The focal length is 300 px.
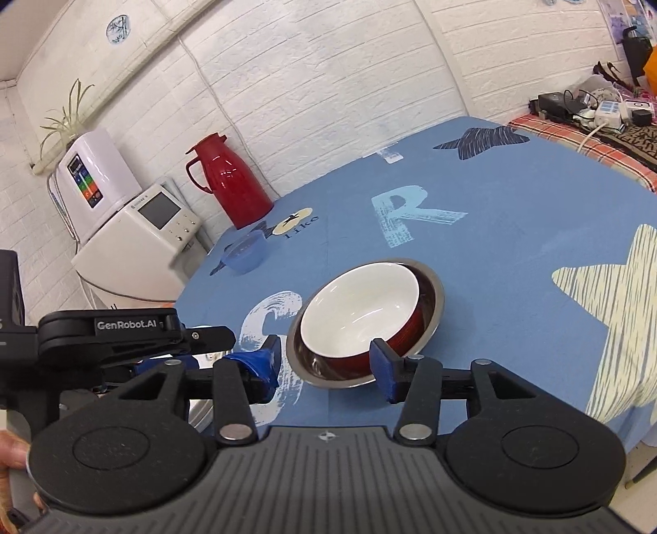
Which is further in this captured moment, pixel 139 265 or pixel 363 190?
pixel 139 265

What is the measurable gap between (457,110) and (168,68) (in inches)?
36.65

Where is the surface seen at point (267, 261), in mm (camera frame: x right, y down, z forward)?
(-116, -13, 585)

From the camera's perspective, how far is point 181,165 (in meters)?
0.915

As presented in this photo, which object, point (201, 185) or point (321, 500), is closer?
point (321, 500)

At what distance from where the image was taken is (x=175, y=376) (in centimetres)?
7.6

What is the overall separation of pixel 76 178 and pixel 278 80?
2.337 feet

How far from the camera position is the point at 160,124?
836 mm

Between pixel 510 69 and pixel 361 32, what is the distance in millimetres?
493

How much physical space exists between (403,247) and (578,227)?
22.6cm

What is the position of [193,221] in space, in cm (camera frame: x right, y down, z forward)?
(-45.3, -15.5, 95.3)

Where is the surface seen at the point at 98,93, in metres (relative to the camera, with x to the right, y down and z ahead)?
(-0.801, -0.608, 0.709)

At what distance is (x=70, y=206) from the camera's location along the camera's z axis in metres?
0.746

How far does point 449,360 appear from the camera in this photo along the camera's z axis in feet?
0.753

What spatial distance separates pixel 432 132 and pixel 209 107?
0.680 meters

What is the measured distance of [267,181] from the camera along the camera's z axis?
3.118 ft

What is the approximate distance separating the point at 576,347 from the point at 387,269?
183 millimetres

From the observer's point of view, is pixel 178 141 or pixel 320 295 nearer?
pixel 320 295

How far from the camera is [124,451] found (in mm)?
42

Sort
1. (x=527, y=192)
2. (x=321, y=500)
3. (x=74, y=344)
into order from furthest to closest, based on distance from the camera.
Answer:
(x=527, y=192), (x=74, y=344), (x=321, y=500)

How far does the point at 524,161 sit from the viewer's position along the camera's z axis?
1.340ft

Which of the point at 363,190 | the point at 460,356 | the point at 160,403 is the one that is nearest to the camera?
the point at 160,403

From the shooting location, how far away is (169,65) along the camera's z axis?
73.0 centimetres
